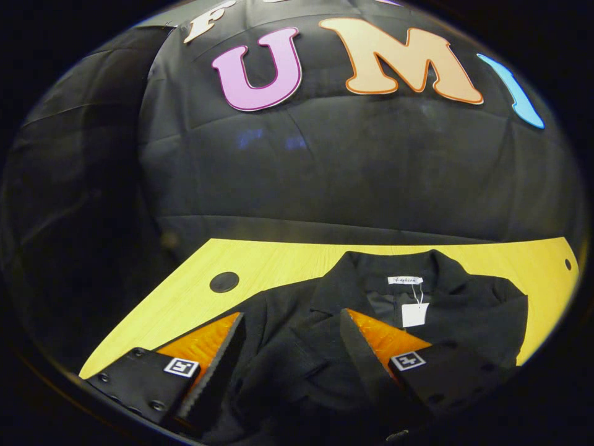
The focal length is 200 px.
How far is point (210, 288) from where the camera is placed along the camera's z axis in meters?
0.271

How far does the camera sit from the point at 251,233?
0.626 metres

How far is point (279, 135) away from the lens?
46.4cm

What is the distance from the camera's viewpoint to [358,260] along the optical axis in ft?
0.990

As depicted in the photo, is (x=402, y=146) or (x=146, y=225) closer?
(x=402, y=146)

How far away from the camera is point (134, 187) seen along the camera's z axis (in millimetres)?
643

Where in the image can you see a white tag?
(414, 314)

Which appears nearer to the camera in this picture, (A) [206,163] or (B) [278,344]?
(B) [278,344]

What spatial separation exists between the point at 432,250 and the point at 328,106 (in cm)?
39.8

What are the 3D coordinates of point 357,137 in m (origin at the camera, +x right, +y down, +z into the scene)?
(0.137, -0.222, 0.411)

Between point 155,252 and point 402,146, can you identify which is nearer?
point 402,146

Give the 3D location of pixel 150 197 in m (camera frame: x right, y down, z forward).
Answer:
(-0.597, -0.136, 0.679)

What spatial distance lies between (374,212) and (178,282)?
1.490 ft

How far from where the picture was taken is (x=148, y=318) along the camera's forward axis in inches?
7.87

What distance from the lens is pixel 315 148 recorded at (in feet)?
1.497

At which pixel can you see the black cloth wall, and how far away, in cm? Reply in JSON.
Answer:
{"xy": [327, 173], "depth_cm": 47.3}

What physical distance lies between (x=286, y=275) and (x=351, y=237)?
291 mm

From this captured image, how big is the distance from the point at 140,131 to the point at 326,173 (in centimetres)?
74.2

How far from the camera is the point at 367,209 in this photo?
1.566 feet
